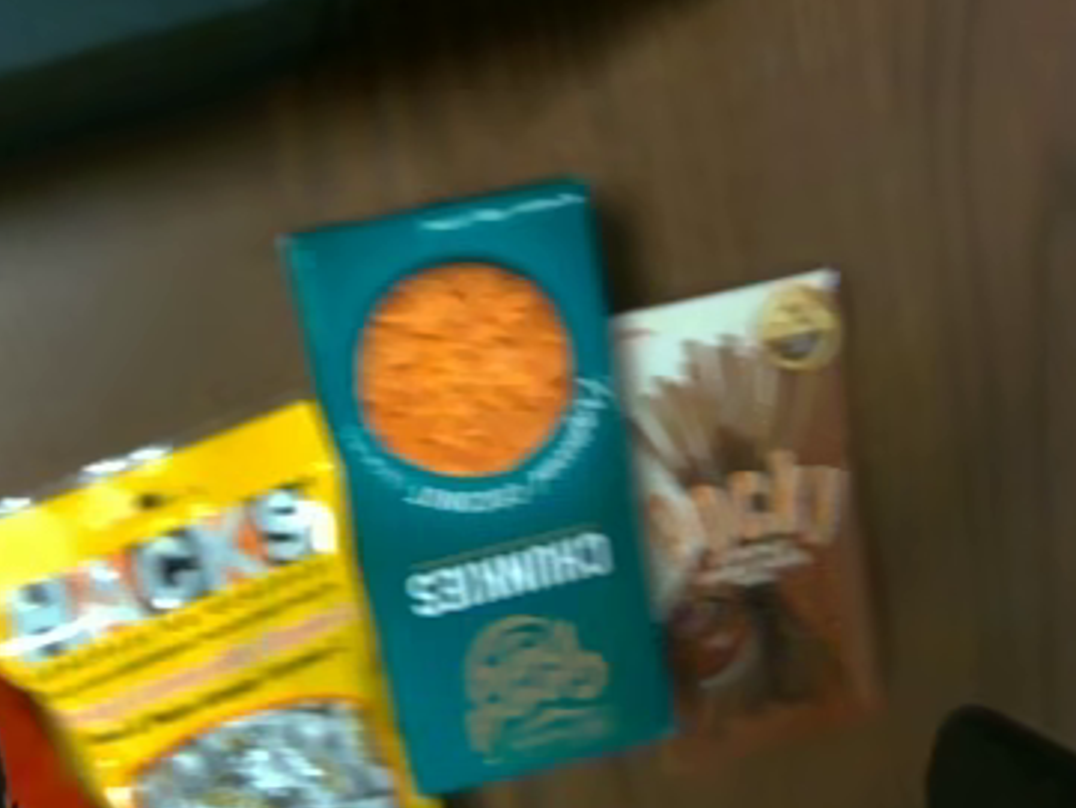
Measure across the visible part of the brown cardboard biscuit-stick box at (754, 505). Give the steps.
Actual size ≈ 14.5 cm
Edges: (725, 293), (786, 730)
Size in the image = √((786 − 725)² + (730 − 293)²) = 441 px
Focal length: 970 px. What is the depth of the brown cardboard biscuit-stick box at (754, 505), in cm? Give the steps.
Distance = focal length × actual size / size in the image = 970 × 14.5 / 441 = 31.9 cm
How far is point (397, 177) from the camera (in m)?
0.283
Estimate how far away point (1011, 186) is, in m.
0.318
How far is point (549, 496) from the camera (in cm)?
26.6
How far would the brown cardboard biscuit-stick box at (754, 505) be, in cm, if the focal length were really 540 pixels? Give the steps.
Distance = focal length × actual size / size in the image = 540 × 14.5 / 441 = 17.8 cm
